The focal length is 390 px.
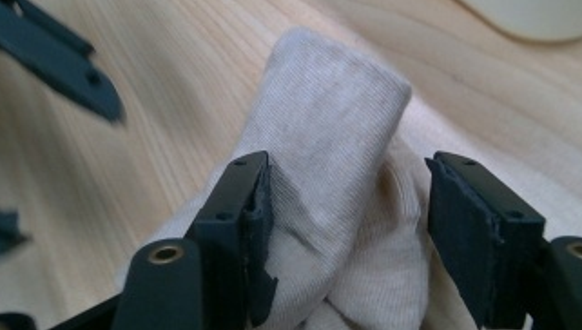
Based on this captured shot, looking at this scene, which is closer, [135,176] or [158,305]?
[158,305]

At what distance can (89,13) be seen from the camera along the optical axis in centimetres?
19.6

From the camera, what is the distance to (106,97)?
0.106 m

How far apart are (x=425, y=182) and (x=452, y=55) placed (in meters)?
0.062

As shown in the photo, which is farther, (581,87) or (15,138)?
(15,138)

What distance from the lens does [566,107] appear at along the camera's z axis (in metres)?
0.119

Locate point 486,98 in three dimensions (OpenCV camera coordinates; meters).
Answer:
(0.065, -0.022, 0.127)

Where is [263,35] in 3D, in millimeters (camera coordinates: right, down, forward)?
(-11, -54, 162)

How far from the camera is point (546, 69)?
0.126 meters

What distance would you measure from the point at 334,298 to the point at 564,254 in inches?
1.87

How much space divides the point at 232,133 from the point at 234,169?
62 millimetres

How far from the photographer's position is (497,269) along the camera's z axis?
2.52 inches

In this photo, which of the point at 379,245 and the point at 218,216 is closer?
the point at 218,216

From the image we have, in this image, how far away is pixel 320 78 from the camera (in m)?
0.087

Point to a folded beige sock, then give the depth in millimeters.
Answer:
(341, 164), 83 millimeters

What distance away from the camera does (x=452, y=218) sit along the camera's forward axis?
0.259 ft

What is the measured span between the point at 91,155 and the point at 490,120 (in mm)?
145

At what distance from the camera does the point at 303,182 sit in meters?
0.087
